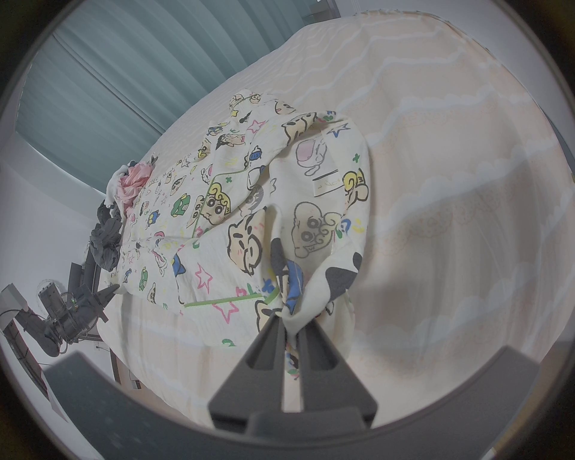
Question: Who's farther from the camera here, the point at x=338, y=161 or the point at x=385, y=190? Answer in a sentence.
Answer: For the point at x=338, y=161 versus the point at x=385, y=190, the deeper object is the point at x=338, y=161.

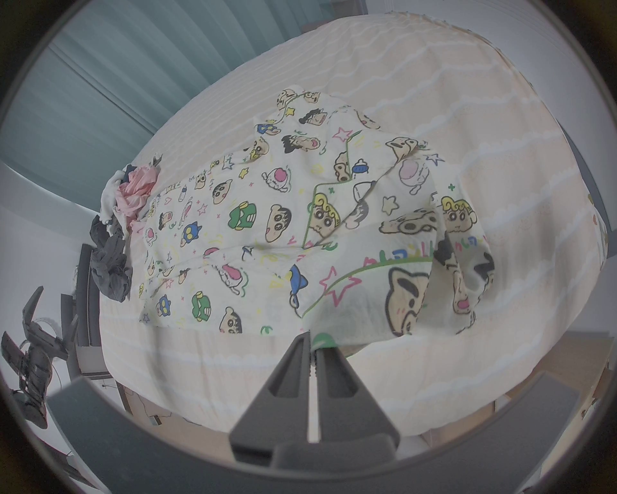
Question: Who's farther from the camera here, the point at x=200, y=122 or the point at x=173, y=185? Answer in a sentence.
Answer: For the point at x=200, y=122 versus the point at x=173, y=185, the deeper object is the point at x=200, y=122.

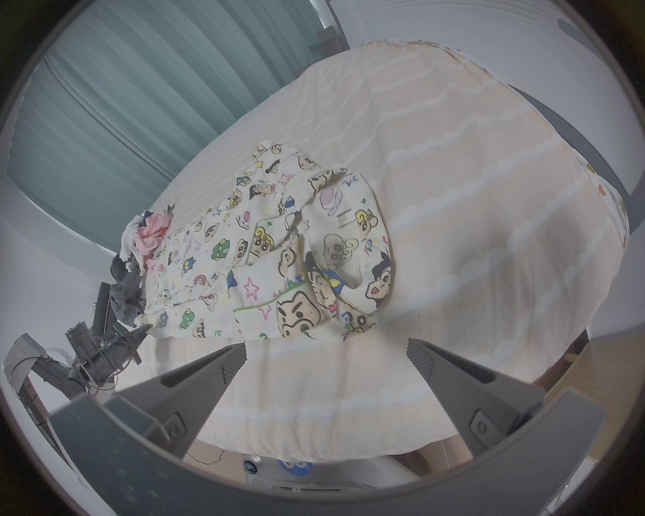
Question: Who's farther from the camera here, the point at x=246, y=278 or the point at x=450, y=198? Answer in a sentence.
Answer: For the point at x=246, y=278 versus the point at x=450, y=198, the deeper object is the point at x=246, y=278.

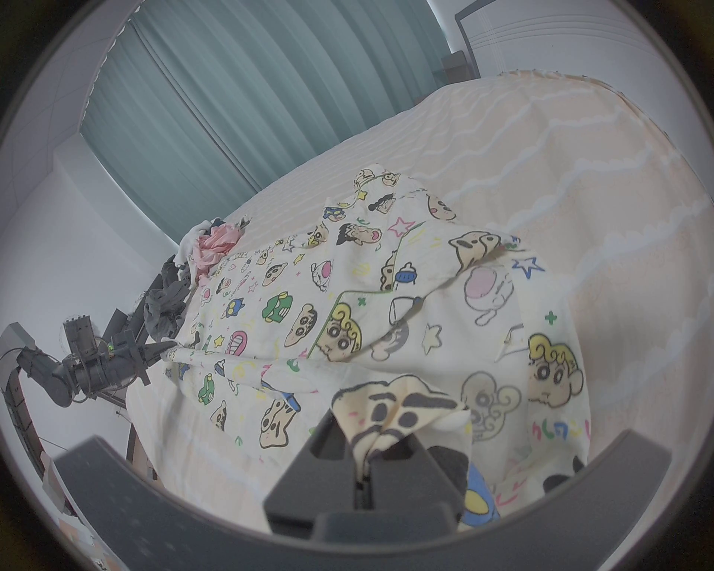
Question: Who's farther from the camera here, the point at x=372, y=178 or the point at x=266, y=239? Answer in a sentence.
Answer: For the point at x=372, y=178 versus the point at x=266, y=239, the deeper object is the point at x=266, y=239.

